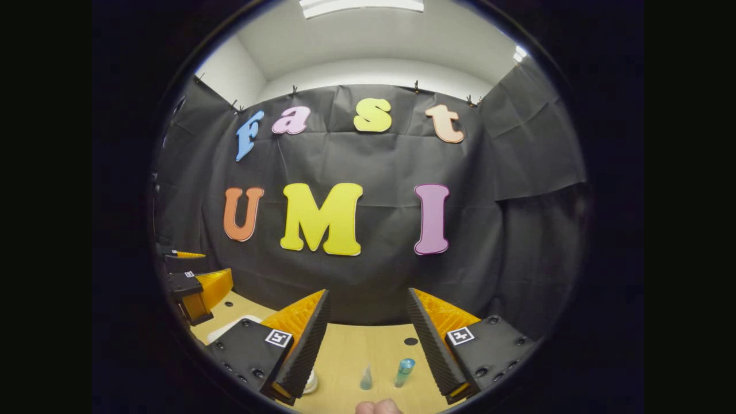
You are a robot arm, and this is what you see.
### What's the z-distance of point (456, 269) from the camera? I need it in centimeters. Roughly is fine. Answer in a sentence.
It's 78 centimetres away.

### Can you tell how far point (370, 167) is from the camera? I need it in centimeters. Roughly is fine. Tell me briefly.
Looks like 80 centimetres.

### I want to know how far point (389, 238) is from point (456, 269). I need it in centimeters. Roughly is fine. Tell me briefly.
Roughly 36 centimetres in a straight line.

